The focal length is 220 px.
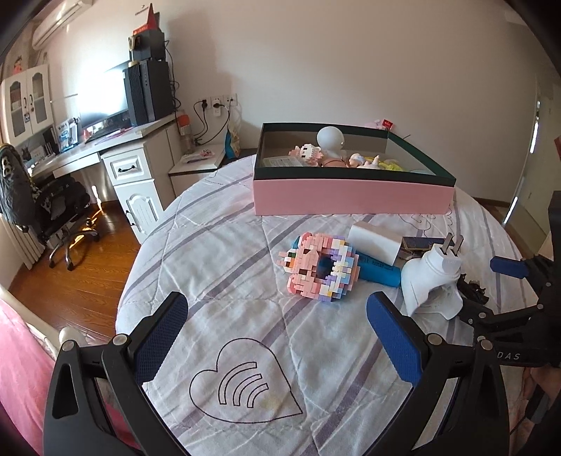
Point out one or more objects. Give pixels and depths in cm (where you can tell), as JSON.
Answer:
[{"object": "pink brick-built ring", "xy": [319, 267]}, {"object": "pink-sided box", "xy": [351, 196], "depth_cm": 23.9}]

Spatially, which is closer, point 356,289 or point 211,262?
point 356,289

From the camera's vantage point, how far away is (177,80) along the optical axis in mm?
1051

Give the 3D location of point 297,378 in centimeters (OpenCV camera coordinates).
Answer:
(1.4, 9.3, 11.2)

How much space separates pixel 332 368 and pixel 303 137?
0.408 m

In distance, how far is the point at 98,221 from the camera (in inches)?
59.13

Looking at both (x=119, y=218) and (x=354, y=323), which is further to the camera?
(x=119, y=218)

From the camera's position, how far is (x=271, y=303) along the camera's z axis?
0.522 ft

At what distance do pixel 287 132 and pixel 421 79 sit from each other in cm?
151.5

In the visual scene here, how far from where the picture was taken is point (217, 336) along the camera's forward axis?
0.135 meters

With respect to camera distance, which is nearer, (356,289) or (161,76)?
(356,289)

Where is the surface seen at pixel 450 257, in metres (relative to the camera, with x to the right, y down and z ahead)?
(0.130, 0.020, 0.121)

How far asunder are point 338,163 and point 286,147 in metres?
0.189

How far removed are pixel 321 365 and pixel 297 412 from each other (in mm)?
36

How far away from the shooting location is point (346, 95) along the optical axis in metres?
1.164

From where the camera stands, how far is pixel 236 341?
0.133 m

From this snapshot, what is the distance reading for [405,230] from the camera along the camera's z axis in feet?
0.739

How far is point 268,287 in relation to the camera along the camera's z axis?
172mm
